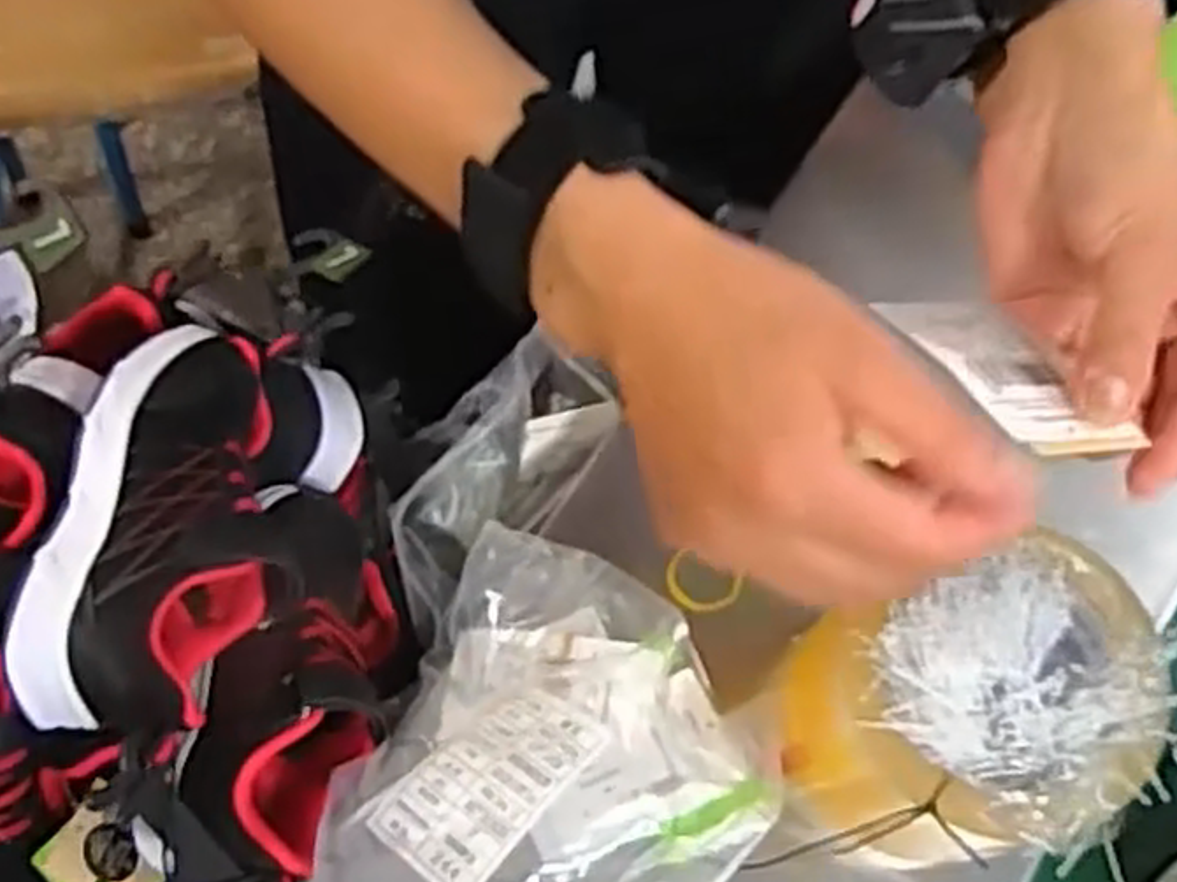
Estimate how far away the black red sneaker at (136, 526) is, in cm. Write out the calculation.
Opposite edges: (210, 329), (65, 733)
Real span across the line of sight ≈ 15.5 cm
Span in the image = √((210 - 65)² + (733 - 329)²) = 429 px
Focal length ≈ 1280 px
Distance from the camera = focal length · real span / span in the image = 1280 · 15.5 / 429 = 46.2 cm
